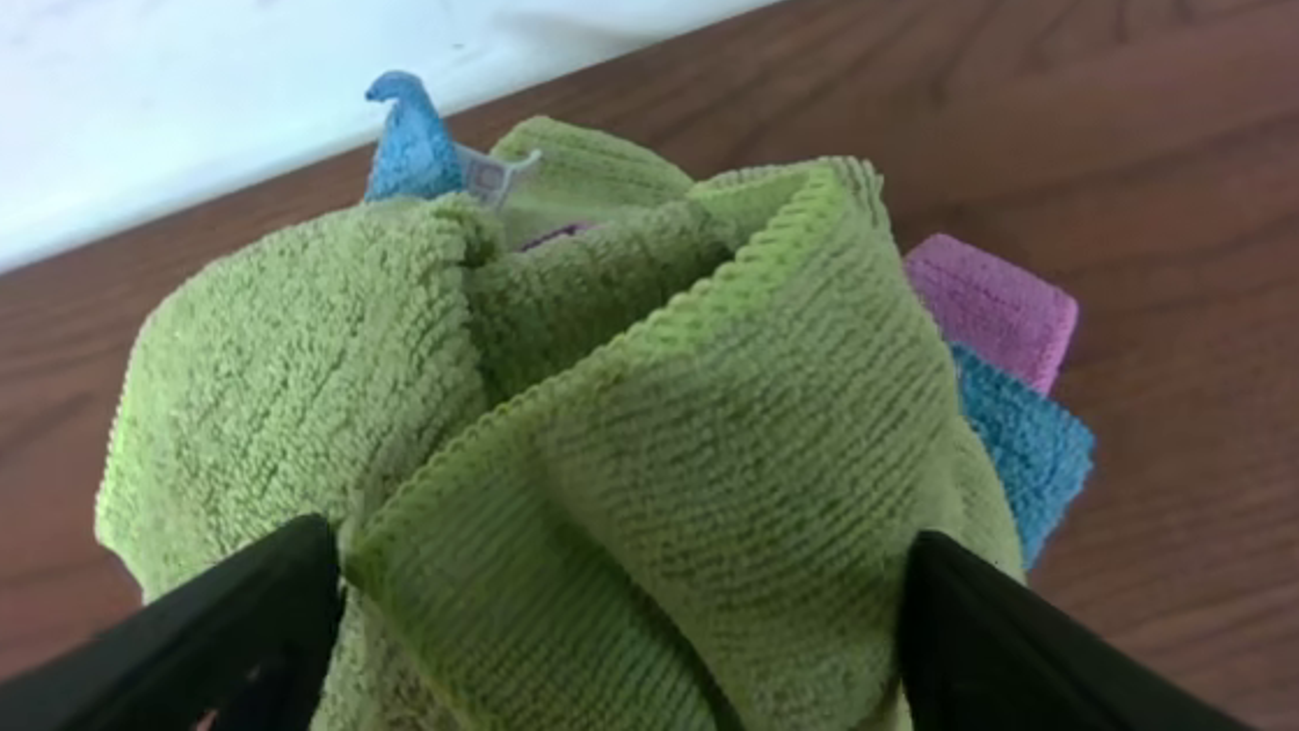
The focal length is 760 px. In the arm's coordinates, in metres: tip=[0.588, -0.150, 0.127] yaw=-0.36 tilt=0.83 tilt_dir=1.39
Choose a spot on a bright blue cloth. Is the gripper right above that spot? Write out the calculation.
Bright blue cloth: pixel (1024, 449)
Going straight down, the gripper lands at: (615, 586)
Gap right in the image ≈ 0.064 m
Gap up in the image ≈ 0.024 m
Image right, in the arm's axes = (cos(yaw), sin(yaw)) = (cos(-0.36), sin(-0.36)) = (0.936, -0.352)
Image up, in the arm's axes = (-sin(yaw), cos(yaw)) = (0.352, 0.936)
Move = gap right · image right + gap up · image up = 0.064 · (0.936, -0.352) + 0.024 · (0.352, 0.936) = (0.068, 0.000) m
New position = tip + move = (0.588, -0.150) + (0.068, 0.000) = (0.656, -0.150) m
Length of the move = √(0.068² + 0.000²) = 0.068 m
Lined up (within 0.02 m)? 0.068 ≥ 0.02, so no
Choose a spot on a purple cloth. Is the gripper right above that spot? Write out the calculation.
Purple cloth: pixel (991, 312)
Going straight down, the gripper lands at: (615, 586)
Gap right in the image ≈ 0.076 m
Gap up in the image ≈ 0.067 m
Image right, in the arm's axes = (cos(yaw), sin(yaw)) = (cos(-0.36), sin(-0.36)) = (0.936, -0.352)
Image up, in the arm's axes = (-sin(yaw), cos(yaw)) = (0.352, 0.936)
Move = gap right · image right + gap up · image up = 0.076 · (0.936, -0.352) + 0.067 · (0.352, 0.936) = (0.095, 0.036) m
New position = tip + move = (0.588, -0.150) + (0.095, 0.036) = (0.683, -0.114) m
Length of the move = √(0.095² + 0.036²) = 0.102 m
Lined up (within 0.02 m)? 0.102 ≥ 0.02, so no
